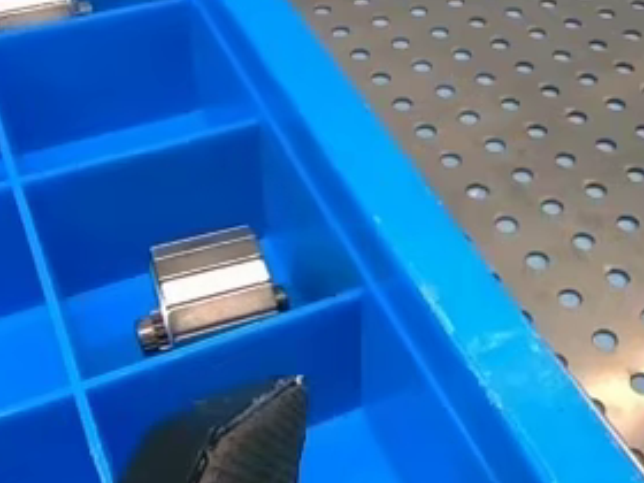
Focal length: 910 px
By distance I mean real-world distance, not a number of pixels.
From point (201, 274) to point (24, 8) it is 10.8 centimeters.
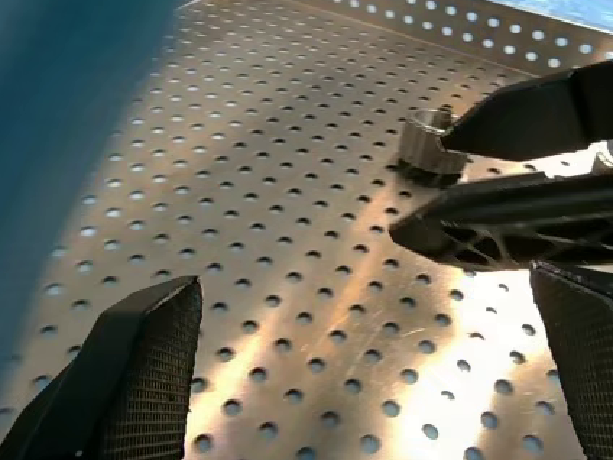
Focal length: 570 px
From point (210, 371) to point (473, 3) it is 31.4 centimeters.
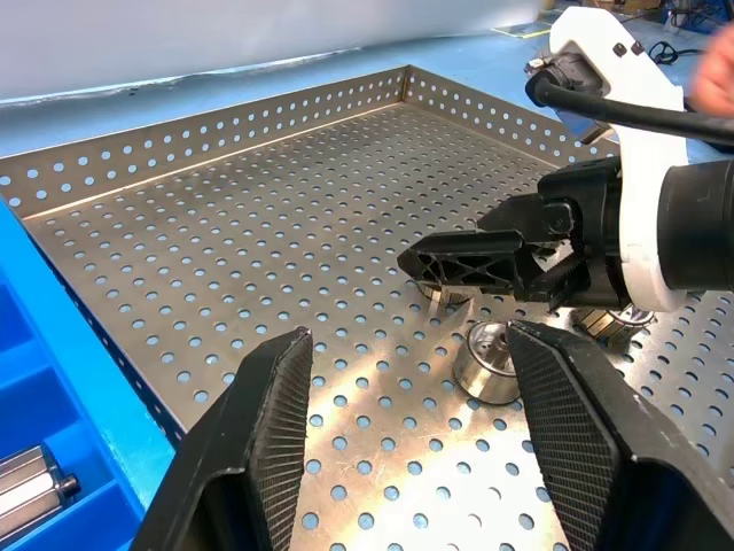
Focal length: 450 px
From point (578, 170) to point (532, 171) it is 26.9 centimeters.
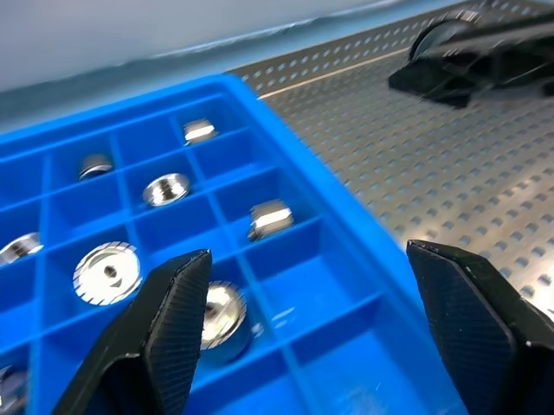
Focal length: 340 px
From point (99, 113) to point (35, 242) it is 11.0 centimeters.
